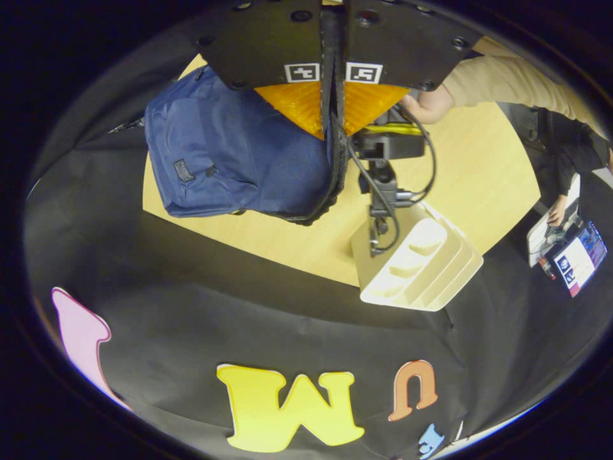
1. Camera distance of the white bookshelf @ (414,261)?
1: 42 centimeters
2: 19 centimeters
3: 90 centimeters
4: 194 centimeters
1
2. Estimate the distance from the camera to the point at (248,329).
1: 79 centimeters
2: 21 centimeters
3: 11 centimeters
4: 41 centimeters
4
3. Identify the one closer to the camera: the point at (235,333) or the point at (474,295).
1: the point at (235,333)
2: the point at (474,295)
1
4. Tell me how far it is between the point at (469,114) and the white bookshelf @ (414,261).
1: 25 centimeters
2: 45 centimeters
2
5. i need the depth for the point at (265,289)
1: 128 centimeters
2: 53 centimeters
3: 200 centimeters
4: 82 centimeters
2
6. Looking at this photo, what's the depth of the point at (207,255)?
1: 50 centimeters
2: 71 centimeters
1
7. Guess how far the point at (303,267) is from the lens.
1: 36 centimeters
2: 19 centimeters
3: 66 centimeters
3
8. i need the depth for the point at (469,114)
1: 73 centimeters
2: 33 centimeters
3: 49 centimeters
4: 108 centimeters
2
